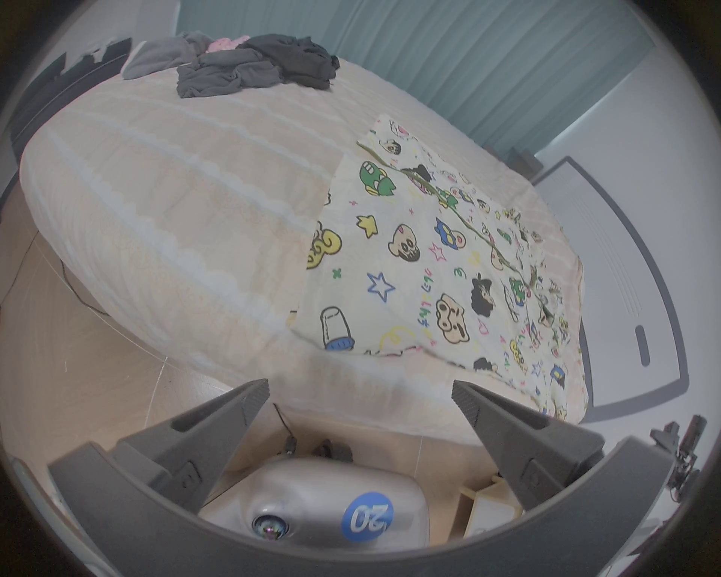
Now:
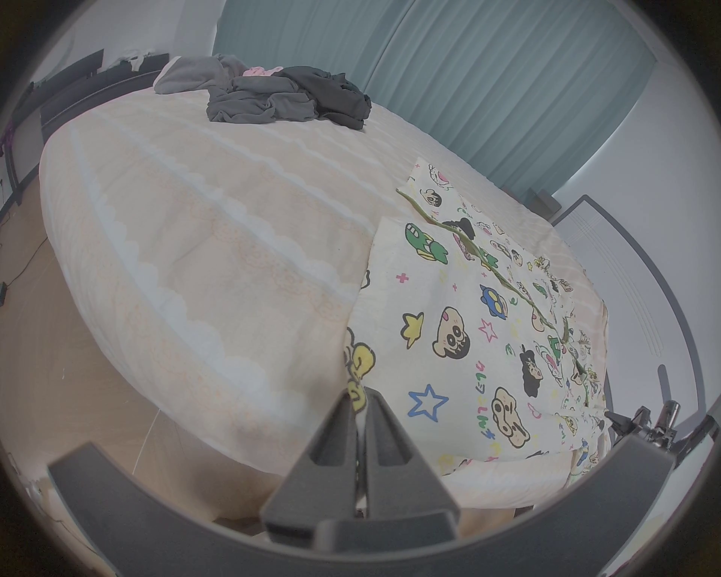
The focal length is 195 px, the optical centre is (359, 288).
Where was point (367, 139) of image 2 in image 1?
[333, 98]
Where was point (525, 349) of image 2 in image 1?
[481, 277]
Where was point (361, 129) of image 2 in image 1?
[327, 88]
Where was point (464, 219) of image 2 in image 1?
[421, 165]
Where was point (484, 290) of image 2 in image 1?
[439, 222]
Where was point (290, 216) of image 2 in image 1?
[255, 169]
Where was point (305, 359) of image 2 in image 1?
[265, 268]
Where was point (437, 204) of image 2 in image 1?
[397, 152]
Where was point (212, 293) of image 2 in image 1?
[195, 229]
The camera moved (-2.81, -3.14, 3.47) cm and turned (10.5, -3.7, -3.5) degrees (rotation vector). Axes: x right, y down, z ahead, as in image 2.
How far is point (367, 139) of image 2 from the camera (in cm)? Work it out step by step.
Match in image 1: (333, 98)
Lens distortion: too large to triangulate
Depth ≈ 35.5 cm
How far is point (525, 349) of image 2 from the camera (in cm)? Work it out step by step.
Match in image 1: (481, 277)
Lens distortion: too large to triangulate
Depth ≈ 17.3 cm
